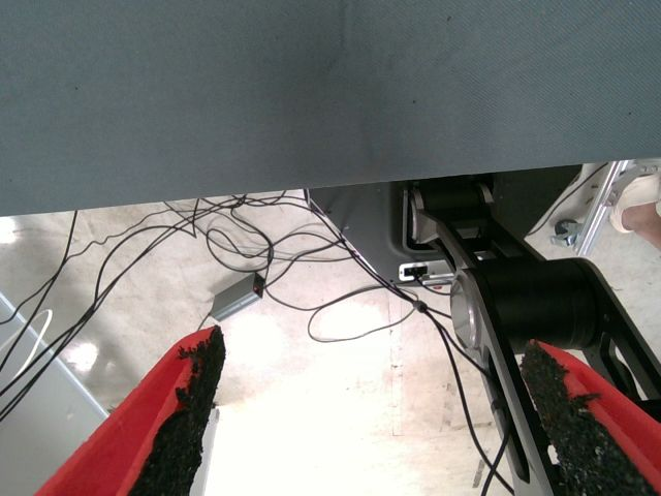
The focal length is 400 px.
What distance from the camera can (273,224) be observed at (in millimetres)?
1300

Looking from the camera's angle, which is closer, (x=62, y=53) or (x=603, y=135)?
(x=62, y=53)

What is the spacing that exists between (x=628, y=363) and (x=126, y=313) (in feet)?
5.176

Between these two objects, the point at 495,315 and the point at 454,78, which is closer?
the point at 454,78

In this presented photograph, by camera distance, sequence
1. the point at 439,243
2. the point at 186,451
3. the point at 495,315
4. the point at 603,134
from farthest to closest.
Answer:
1. the point at 439,243
2. the point at 495,315
3. the point at 603,134
4. the point at 186,451

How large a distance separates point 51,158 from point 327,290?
4.309ft

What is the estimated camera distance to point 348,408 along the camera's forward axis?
2011mm

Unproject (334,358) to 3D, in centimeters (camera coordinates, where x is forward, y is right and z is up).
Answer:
(174.5, -1.6, -45.9)

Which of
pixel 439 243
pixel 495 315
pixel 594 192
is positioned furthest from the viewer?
pixel 594 192

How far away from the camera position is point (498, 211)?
0.949 m

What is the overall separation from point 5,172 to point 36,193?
0.016m

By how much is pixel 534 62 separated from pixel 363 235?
76.8cm

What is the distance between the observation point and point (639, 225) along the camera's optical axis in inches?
49.69

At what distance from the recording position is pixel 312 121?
19.9cm

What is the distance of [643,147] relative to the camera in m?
0.216

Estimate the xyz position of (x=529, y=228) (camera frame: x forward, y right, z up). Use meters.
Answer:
(0.998, 0.478, 0.059)

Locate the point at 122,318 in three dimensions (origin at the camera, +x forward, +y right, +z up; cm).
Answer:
(154.8, -83.6, -25.8)

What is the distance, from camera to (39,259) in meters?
1.337

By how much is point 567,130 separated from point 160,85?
204 mm

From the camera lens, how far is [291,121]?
19.8cm

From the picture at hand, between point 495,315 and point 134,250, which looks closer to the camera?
point 495,315

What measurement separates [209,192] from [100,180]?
5.6 centimetres

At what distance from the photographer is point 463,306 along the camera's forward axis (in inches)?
21.47
